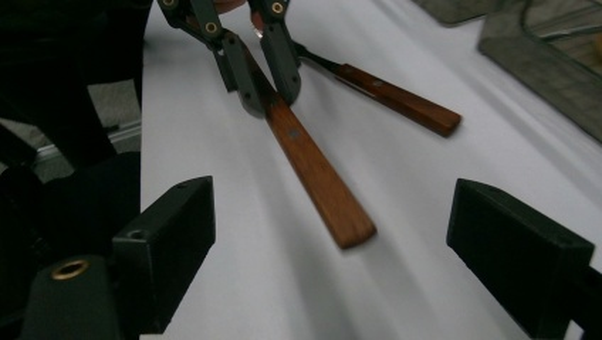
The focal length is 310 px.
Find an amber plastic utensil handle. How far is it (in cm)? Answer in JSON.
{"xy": [438, 118], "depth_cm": 19.0}
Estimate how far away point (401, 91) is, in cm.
20.8
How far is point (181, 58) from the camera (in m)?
0.296
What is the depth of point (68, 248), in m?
0.224
